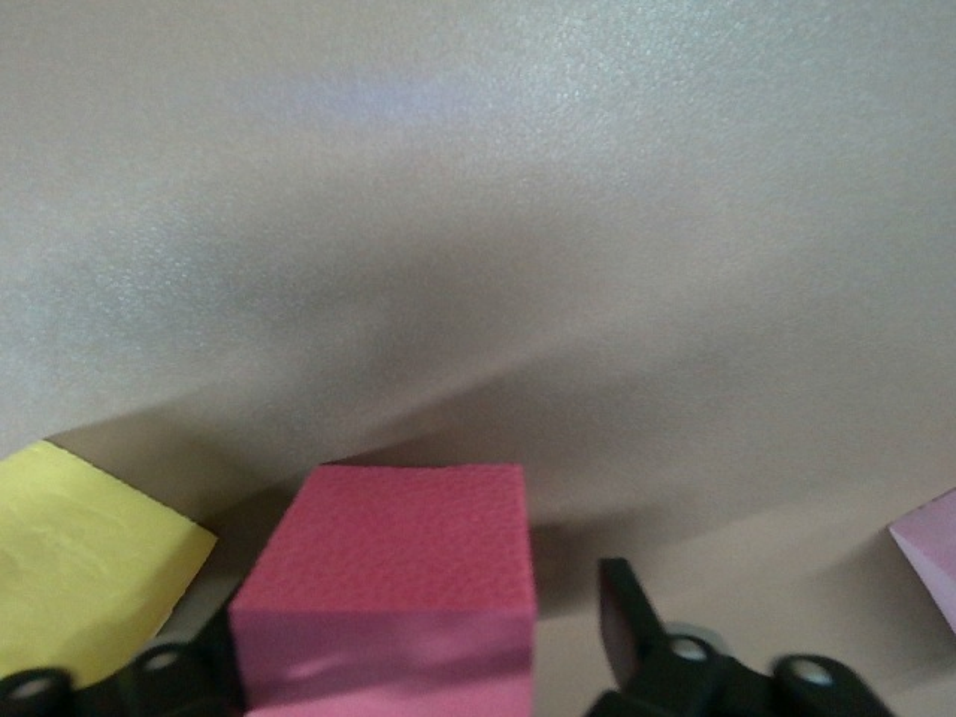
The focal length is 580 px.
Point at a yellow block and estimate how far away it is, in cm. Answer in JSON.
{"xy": [97, 559], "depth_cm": 15.0}
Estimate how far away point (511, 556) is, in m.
0.13
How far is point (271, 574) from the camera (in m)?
0.12
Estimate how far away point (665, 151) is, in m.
0.14
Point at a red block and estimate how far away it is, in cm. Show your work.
Position in the image: (383, 604)
Edges: (241, 590), (532, 590)
Apparent size = 532 - 241 = 291 px
Physical size ≈ 5.9 cm
Distance = focal length · physical size / apparent size = 580 · 5.9 / 291 = 11.8 cm
